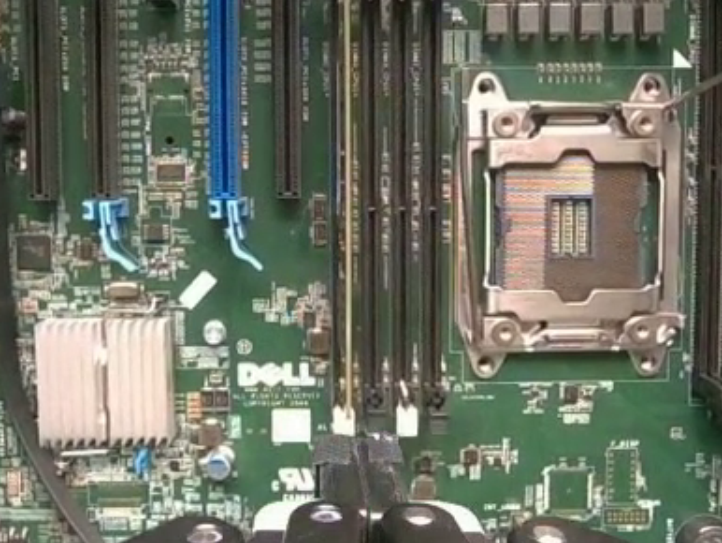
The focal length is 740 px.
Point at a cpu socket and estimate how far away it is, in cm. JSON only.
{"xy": [569, 212], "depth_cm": 24.9}
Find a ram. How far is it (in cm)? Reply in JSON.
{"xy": [345, 184], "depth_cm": 24.8}
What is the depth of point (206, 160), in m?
0.25
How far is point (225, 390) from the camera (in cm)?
25.4
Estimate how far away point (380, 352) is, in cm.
25.1
